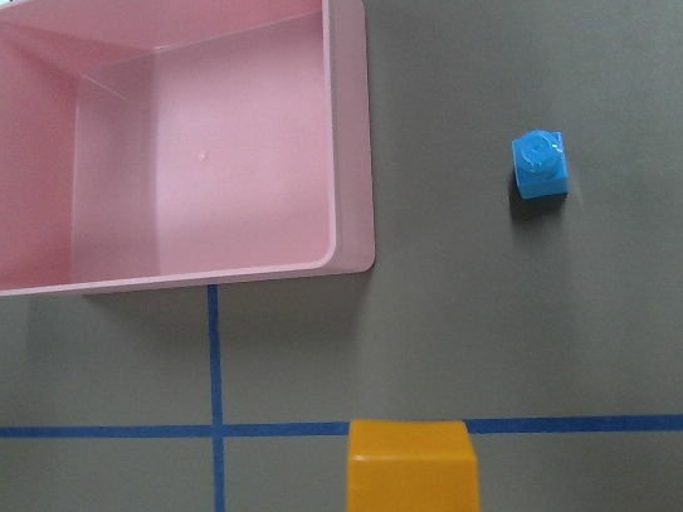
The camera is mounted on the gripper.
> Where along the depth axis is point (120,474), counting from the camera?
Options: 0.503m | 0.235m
0.503m
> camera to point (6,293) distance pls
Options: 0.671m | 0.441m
0.441m
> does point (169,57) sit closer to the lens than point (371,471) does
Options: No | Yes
No
